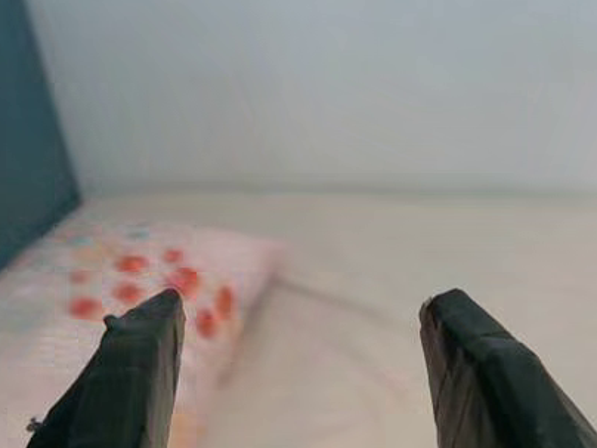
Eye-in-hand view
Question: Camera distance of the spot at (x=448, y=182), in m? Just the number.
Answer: 0.947

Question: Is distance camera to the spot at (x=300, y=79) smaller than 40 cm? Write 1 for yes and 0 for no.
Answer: 0

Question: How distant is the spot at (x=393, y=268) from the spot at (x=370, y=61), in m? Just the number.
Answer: 0.302

